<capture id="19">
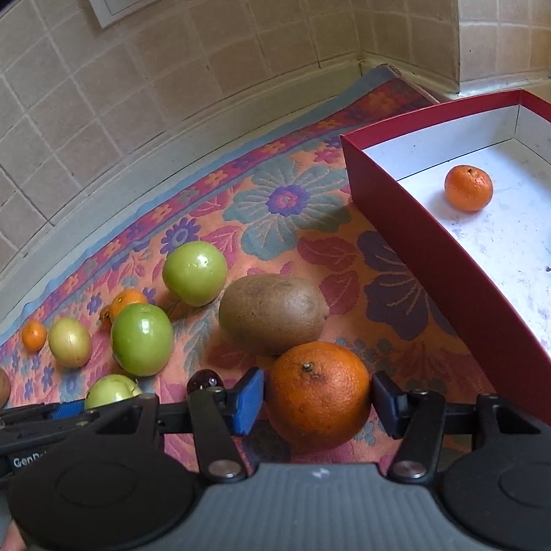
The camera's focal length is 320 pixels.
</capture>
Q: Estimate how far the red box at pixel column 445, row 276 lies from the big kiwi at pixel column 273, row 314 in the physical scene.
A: About 0.100 m, straight-line.
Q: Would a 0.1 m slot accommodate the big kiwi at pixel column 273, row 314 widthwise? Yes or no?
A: yes
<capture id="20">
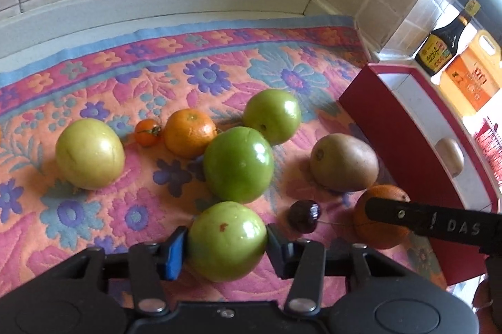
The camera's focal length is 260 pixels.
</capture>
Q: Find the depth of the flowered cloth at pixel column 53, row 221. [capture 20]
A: That's 0.146 m.
